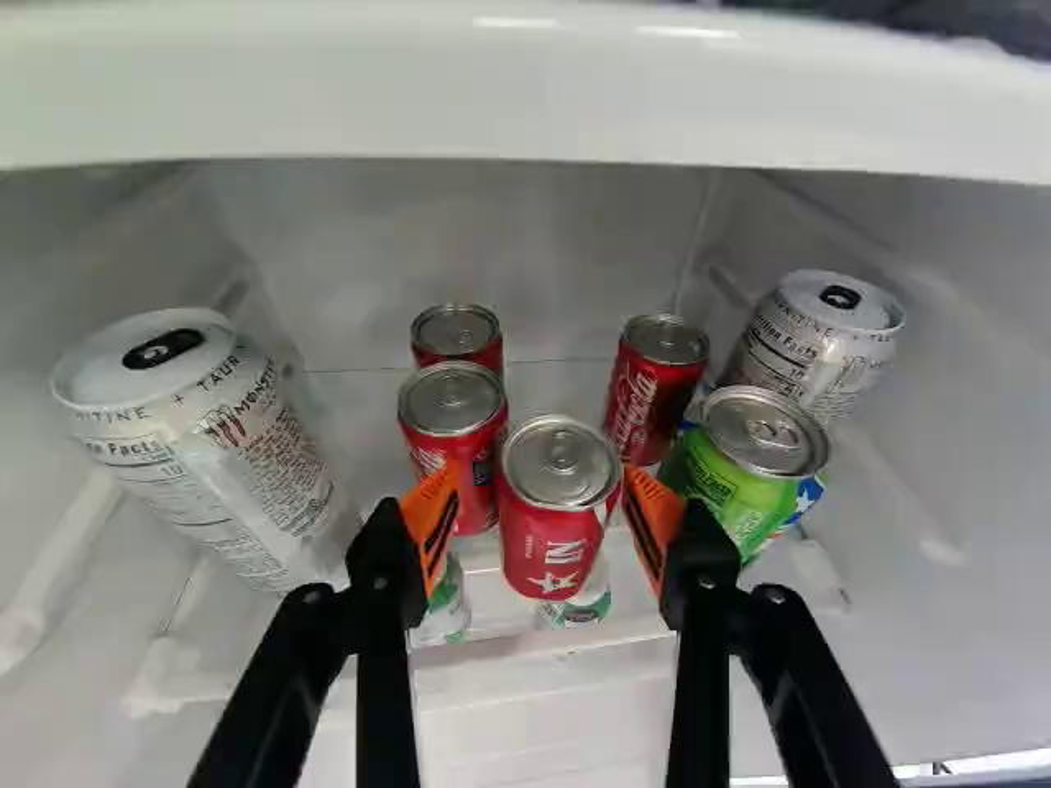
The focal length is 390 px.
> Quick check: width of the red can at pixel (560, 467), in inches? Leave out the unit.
1.9
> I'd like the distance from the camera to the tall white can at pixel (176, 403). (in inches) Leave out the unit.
4.9
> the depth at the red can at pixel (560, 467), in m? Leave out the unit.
0.174
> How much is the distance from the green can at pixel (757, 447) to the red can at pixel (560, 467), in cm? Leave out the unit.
8.4
